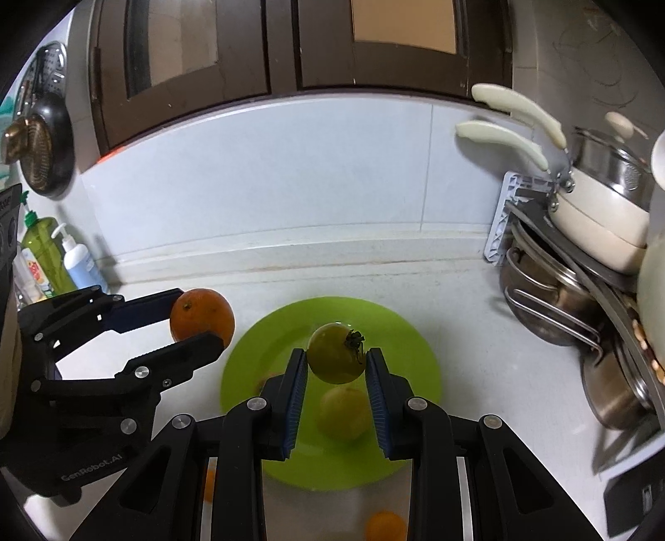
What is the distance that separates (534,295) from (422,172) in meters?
0.223

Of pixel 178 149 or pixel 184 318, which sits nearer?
pixel 184 318

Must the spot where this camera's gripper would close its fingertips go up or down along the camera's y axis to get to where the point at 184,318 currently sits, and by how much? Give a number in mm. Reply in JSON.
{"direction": "up", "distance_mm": 19}

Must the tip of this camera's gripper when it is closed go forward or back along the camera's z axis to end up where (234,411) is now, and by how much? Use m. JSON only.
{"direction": "back", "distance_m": 0.057}

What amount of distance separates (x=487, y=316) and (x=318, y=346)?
291 mm

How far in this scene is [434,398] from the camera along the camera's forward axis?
0.702 feet

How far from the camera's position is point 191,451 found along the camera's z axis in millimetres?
55

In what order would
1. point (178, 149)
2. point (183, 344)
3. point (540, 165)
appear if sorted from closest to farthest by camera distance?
point (183, 344) < point (540, 165) < point (178, 149)

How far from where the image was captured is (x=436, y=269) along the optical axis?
0.388m

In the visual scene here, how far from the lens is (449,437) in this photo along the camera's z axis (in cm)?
6.0

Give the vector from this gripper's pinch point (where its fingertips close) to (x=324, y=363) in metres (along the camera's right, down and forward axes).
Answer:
(-0.007, -0.001, -0.016)

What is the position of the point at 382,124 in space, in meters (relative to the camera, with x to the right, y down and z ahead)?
(0.058, -0.206, 0.278)

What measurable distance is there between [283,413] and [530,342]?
34.1 cm

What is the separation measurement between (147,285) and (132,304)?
0.366 metres

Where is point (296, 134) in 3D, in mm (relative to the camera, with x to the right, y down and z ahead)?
(-51, -193, 282)

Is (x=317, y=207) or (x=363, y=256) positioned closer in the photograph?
(x=317, y=207)

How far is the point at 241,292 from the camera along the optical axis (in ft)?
1.202

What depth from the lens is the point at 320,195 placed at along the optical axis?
1.126 ft

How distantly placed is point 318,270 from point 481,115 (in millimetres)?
346

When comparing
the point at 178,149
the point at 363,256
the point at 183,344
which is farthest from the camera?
the point at 363,256

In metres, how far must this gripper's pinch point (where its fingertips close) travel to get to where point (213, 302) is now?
0.075

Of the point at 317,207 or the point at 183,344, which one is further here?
the point at 317,207

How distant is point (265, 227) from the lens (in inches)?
14.60

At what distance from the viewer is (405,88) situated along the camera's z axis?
11.48 inches

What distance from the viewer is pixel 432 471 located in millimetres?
48

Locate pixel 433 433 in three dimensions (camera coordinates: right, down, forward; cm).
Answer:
(2.9, 4.3, 6.3)

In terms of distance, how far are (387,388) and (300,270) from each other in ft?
1.073
